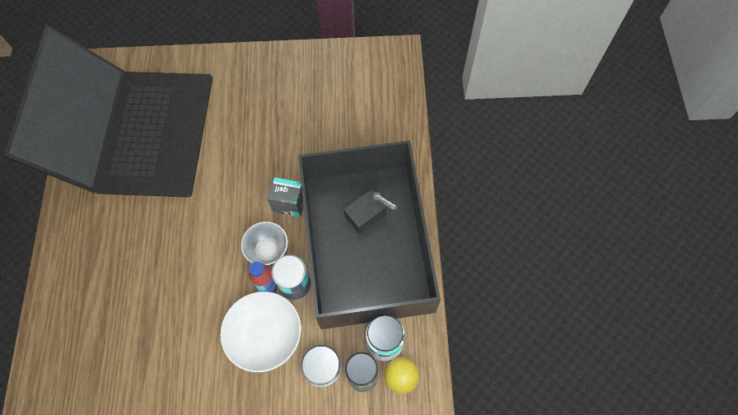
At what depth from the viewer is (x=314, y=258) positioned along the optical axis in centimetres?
133.9

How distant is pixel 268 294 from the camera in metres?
1.329

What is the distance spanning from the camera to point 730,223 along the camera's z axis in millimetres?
2412

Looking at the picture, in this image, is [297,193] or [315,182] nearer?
[297,193]

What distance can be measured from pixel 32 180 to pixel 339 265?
70.70 inches

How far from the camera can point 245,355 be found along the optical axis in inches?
51.43

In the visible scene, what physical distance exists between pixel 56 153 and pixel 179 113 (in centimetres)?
30.6

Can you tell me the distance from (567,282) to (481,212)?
0.434 metres

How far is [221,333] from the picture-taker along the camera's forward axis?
1.293 metres

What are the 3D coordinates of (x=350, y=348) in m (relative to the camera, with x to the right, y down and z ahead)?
(-0.041, 0.311, 1.320)

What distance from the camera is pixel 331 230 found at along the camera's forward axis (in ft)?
4.681

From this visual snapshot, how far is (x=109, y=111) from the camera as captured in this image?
1.543m

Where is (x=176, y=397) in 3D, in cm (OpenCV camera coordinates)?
(-41.3, 40.8, 128.6)

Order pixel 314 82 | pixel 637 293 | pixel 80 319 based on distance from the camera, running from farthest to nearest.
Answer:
pixel 637 293 > pixel 314 82 > pixel 80 319

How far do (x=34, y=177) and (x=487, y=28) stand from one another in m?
1.964

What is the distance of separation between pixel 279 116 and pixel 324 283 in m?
0.468

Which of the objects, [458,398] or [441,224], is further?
[441,224]

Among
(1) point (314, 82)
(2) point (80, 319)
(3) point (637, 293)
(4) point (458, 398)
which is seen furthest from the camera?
(3) point (637, 293)

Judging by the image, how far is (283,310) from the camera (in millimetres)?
1337

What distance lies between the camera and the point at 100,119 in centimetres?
151.4

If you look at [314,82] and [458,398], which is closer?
[314,82]

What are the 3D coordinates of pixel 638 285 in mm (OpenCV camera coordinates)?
(1045, 301, 2319)

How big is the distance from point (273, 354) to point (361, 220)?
0.357 m
